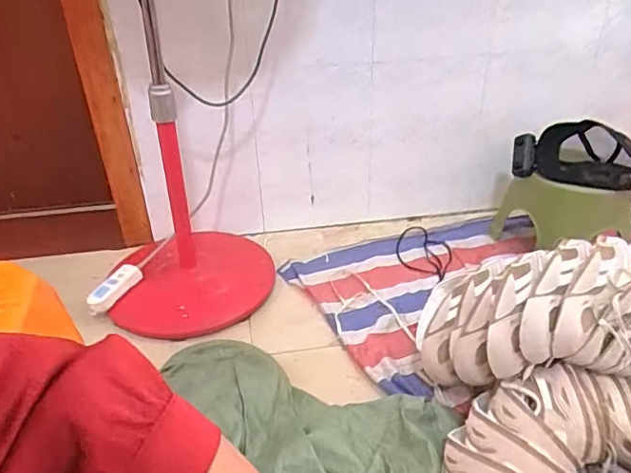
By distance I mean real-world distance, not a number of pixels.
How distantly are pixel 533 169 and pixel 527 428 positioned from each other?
760mm

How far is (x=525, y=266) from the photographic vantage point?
2.790 ft

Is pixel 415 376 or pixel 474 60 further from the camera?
pixel 474 60

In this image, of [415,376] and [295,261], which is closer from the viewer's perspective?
[415,376]

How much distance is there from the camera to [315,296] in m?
1.373

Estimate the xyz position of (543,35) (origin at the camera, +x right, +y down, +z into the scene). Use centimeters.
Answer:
(59.6, -52.6, 138.6)

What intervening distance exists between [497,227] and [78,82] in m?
1.335

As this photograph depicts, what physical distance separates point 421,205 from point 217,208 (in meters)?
0.637

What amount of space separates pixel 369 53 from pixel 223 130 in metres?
0.434

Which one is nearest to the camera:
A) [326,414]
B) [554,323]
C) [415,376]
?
[554,323]

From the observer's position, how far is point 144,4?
1640 mm

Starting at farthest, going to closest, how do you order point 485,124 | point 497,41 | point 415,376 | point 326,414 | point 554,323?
1. point 485,124
2. point 497,41
3. point 415,376
4. point 326,414
5. point 554,323

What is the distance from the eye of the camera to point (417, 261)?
4.782 ft

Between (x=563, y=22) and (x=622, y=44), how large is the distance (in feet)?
0.619

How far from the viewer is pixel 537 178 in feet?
4.360

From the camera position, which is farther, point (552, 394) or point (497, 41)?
point (497, 41)

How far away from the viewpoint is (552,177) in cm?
132.5

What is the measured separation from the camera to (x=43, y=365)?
0.282m

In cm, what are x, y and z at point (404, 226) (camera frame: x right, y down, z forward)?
(27.2, -3.1, 163.1)

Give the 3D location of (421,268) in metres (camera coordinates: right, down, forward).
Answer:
(0.285, 0.086, 1.432)

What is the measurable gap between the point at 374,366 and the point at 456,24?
2.903 ft

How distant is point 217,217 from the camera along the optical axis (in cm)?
169.3

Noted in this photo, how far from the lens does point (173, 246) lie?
4.741ft
